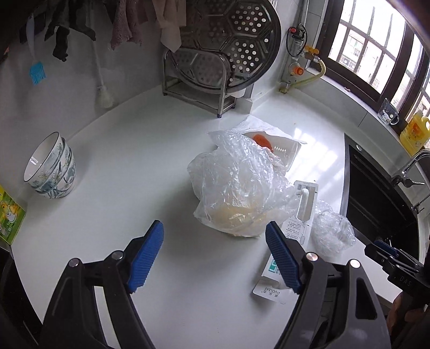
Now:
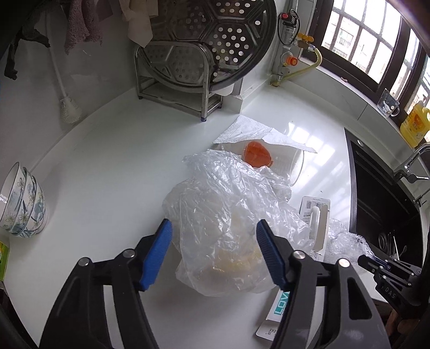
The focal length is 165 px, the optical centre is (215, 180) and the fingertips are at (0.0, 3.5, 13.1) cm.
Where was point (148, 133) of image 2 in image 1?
[172, 123]
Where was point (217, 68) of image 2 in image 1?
[233, 75]
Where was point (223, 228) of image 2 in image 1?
[233, 175]
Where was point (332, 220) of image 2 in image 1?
[319, 200]
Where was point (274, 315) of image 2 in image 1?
[269, 273]
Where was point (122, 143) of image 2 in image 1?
[149, 129]
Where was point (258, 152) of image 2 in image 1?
[262, 143]
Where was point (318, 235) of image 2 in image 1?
[306, 210]
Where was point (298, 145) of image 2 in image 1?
[294, 139]
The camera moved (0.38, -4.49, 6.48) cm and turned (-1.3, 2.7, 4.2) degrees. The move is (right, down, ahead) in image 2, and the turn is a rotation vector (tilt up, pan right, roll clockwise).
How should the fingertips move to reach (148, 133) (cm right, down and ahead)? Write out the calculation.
Same point in image 1: (172, 123)
Lens distortion: too large to triangulate
Depth ≈ 30.9 cm
Right of the camera ≈ -13.7 cm
Down from the camera ≈ -9.7 cm
From the fingertips = (right, down, depth) - fingertips = (-13.7, -9.7, 30.9) - (0.0, 3.5, 13.1) = (-13.7, -13.2, 17.8) cm
Would closing now pinch that exact spot? no
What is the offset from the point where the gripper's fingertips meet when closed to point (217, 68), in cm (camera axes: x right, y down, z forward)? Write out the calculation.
Same point in image 1: (233, 75)
Lens distortion: too large to triangulate
Depth ≈ 25.1 cm
Right of the camera ≈ 0.5 cm
Down from the camera ≈ -20.3 cm
From the fingertips = (right, down, depth) - fingertips = (0.5, -20.3, 25.1) - (0.0, 3.5, 13.1) = (0.5, -23.8, 12.0) cm
Would closing now pinch that exact spot? no
